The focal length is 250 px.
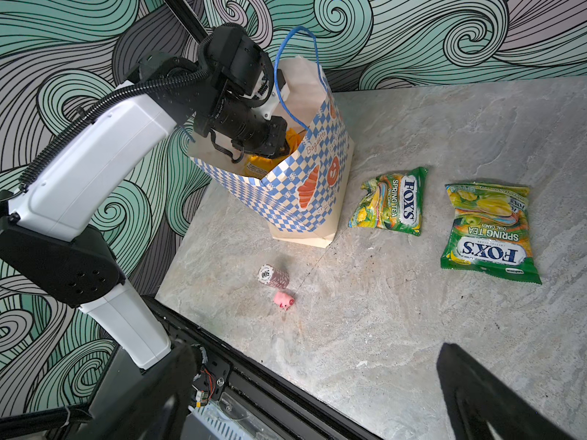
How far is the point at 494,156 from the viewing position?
1.511 ft

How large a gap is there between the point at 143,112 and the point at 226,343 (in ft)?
1.625

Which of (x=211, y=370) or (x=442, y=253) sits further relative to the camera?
(x=211, y=370)

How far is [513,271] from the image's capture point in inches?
14.26

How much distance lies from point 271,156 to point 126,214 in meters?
0.514

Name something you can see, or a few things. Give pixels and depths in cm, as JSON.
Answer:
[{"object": "paper bag", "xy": [307, 198], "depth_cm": 41.5}, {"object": "small pink pig", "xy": [283, 300], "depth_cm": 53.7}]

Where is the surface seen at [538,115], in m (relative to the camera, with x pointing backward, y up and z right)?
(-0.447, 0.196, 0.487)

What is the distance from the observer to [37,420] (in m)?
0.647

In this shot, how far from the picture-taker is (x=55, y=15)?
0.554m

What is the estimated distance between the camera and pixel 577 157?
39.3 cm

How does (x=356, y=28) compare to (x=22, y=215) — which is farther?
(x=356, y=28)

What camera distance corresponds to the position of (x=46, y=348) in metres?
0.647

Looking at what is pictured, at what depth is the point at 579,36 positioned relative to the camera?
0.405 metres

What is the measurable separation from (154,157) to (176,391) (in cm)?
79.8

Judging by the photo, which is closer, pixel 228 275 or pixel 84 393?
pixel 228 275

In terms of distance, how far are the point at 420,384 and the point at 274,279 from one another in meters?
0.315

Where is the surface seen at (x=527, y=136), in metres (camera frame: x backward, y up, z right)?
(-0.444, 0.153, 0.458)

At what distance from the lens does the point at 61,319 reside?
0.659 meters
